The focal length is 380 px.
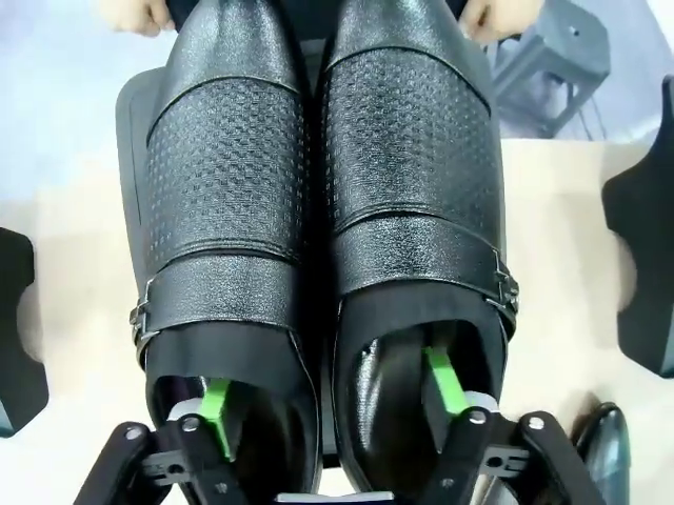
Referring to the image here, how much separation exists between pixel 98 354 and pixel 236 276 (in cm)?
25.7

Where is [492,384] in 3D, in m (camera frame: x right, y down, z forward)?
(0.055, 0.044, 0.122)

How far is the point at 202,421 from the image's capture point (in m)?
0.099

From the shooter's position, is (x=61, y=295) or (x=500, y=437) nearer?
(x=500, y=437)

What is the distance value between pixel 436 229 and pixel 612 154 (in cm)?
32.7

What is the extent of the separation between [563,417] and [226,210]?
0.334 metres

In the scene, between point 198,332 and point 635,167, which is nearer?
point 198,332

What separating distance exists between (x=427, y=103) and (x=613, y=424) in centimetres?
31.5

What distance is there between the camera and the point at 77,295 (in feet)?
0.933

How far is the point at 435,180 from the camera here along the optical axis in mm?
121

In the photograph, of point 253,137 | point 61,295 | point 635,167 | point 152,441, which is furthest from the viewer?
point 61,295

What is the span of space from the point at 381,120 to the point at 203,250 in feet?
0.241

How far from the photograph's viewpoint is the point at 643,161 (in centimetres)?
23.6

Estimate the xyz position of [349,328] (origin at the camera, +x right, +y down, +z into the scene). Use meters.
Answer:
(0.004, 0.022, 0.116)

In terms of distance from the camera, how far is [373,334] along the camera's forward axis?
111 millimetres

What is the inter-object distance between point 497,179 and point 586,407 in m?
0.285

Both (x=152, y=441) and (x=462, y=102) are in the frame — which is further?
(x=462, y=102)

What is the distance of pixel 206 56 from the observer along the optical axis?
5.21 inches

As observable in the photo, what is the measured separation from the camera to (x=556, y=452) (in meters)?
0.084

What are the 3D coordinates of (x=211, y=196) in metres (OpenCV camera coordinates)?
(-0.041, -0.020, 0.119)

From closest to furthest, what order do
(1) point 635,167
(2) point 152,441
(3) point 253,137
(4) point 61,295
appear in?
(2) point 152,441, (3) point 253,137, (1) point 635,167, (4) point 61,295

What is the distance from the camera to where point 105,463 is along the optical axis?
8.2 cm

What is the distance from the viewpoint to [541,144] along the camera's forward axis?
30.4cm
